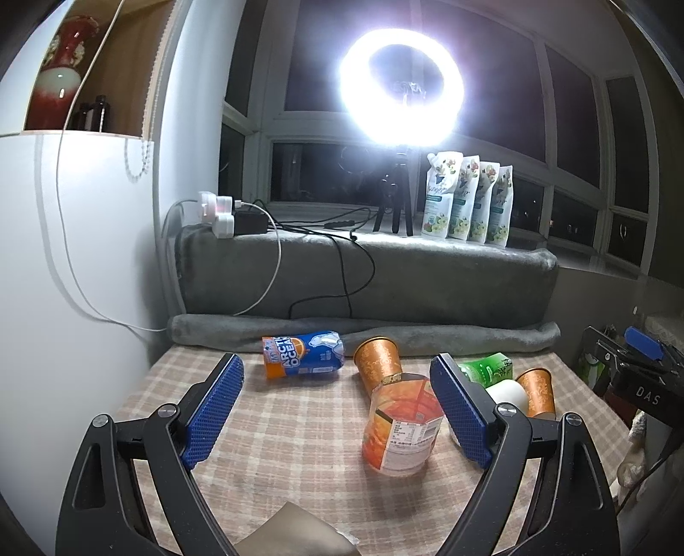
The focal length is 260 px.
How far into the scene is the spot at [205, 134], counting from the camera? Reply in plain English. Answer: It's 21.2 inches away.
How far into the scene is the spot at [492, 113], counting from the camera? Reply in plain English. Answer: It's 38.3 inches away.
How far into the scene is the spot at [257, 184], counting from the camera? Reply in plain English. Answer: It's 41.9 inches away.
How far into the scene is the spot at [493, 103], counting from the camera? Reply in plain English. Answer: It's 37.5 inches away.
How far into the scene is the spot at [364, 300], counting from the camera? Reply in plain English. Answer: It's 18.4 inches away.
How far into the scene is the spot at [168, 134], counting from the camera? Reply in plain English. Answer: It's 15.3 inches away.
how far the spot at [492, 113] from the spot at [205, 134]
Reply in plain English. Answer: It's about 52.1 inches.
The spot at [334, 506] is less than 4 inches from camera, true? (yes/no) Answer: no
